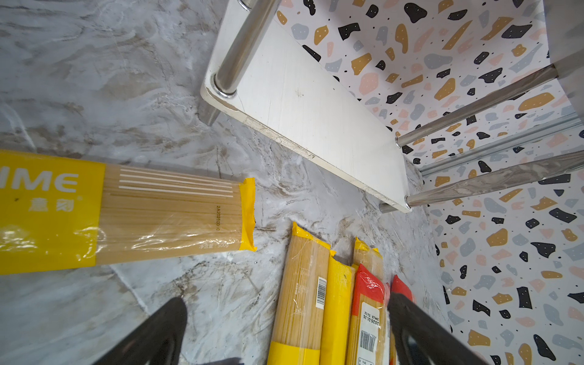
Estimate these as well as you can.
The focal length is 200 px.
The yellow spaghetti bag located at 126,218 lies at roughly 0.18 metres from the camera.
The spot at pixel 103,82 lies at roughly 0.22 metres from the camera.
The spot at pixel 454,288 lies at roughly 0.69 metres from the camera.
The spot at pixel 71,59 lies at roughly 0.21 metres from the camera.
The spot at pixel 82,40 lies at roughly 0.22 metres from the camera.
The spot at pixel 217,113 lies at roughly 0.26 metres from the camera.
